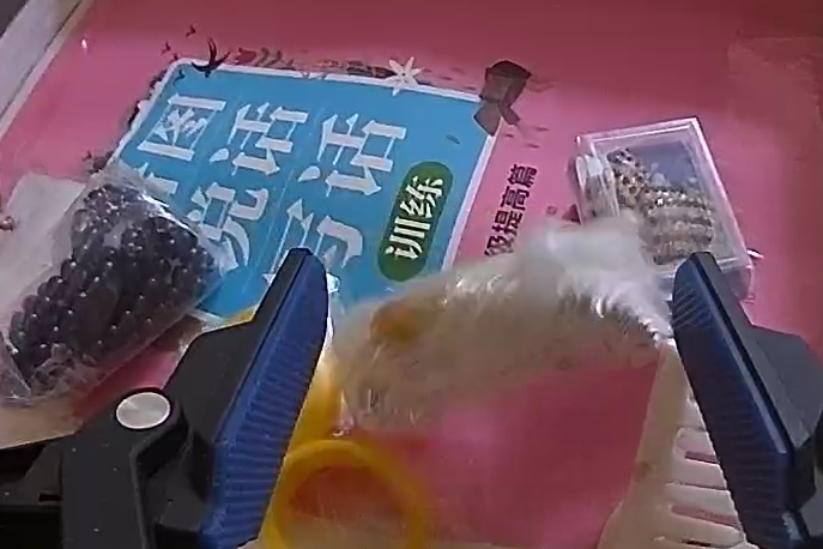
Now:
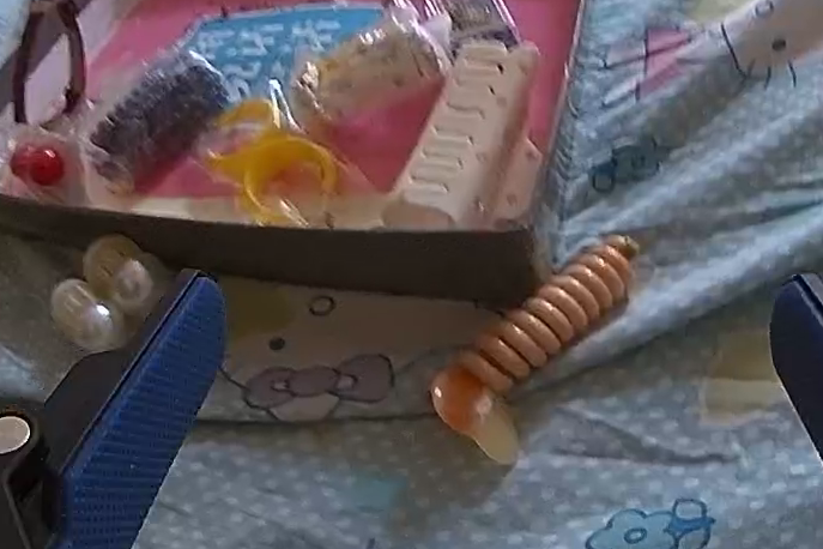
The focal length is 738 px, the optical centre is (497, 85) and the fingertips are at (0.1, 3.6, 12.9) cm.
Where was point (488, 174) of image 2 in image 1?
out of view
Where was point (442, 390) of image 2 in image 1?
out of view
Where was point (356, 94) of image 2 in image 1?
[472, 377]
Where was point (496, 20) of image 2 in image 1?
[716, 225]
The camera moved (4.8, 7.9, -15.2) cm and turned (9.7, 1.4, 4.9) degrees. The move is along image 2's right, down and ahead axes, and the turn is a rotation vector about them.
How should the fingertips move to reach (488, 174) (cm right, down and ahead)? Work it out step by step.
In image 1: out of view, so can't triangulate
Estimated depth: about 22.2 cm
Right of the camera = (x - centre x) * depth / focal length = (488 - 497) * 22.2 / 738 = -0.3 cm
Down from the camera = (y - centre y) * depth / focal length = (174 - 85) * 22.2 / 738 = 2.7 cm
Offset = (right, down, depth) - fingertips = (-0.3, 2.7, 22.2) - (0.1, 3.6, 12.9) = (-0.4, -0.9, 9.3) cm
Would the fingertips close on that exact spot? no
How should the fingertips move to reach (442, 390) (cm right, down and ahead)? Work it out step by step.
In image 1: out of view, so can't triangulate
Estimated depth: about 18.6 cm
Right of the camera: about -1.5 cm
Down from the camera: about 8.2 cm
Offset = (right, down, depth) - fingertips = (-1.5, 8.2, 18.6) - (0.1, 3.6, 12.9) = (-1.6, 4.6, 5.7) cm
Would the fingertips close on that exact spot? no
